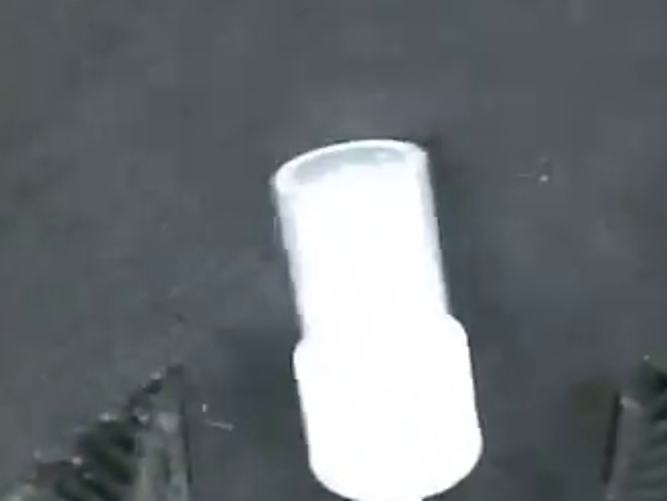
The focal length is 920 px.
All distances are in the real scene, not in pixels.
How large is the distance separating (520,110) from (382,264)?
29mm

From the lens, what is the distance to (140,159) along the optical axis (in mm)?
124

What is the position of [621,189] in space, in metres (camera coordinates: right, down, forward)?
(0.041, -0.009, 0.134)

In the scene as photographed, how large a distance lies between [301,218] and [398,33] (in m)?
0.03

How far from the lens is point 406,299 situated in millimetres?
126

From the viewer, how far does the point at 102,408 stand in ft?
0.45

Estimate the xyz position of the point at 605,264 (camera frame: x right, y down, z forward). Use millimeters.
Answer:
(41, 2, 140)

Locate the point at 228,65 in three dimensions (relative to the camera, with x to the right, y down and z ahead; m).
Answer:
(-0.014, -0.024, 0.121)

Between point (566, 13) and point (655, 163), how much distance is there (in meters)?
0.03

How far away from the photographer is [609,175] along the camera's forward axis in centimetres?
13.3

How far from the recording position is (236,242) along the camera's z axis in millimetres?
131

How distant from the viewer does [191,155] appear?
125 mm

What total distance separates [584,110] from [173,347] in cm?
6.8

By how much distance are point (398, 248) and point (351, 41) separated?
0.03 meters

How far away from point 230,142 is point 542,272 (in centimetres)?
5.1

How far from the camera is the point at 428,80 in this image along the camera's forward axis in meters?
0.12

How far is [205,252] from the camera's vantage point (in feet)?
0.43

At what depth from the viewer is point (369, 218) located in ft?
0.41
